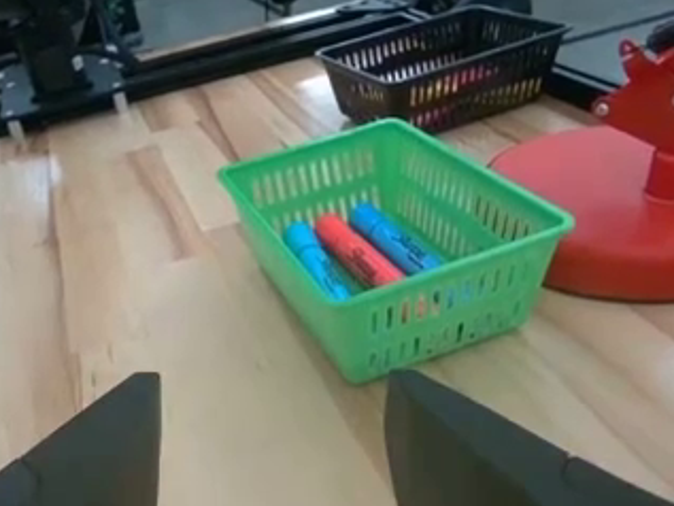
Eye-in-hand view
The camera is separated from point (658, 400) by 29 cm.
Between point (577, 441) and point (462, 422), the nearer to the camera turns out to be point (462, 422).
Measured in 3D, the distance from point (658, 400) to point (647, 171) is 15 cm.
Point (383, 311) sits 28 cm from the camera.
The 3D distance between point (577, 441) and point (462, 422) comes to 21 cm.
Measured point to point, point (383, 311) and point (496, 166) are 18 cm apart.
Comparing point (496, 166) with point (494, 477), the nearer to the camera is point (494, 477).
